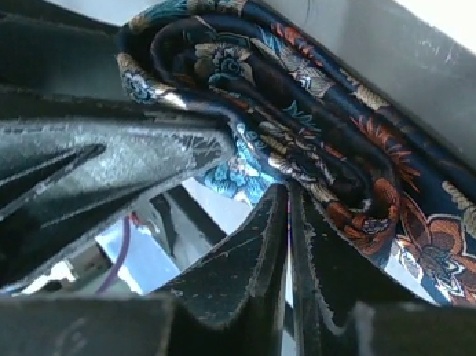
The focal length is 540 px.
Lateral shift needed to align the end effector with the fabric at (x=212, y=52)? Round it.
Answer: left 2 centimeters
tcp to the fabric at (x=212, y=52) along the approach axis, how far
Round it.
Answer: about 3 centimeters
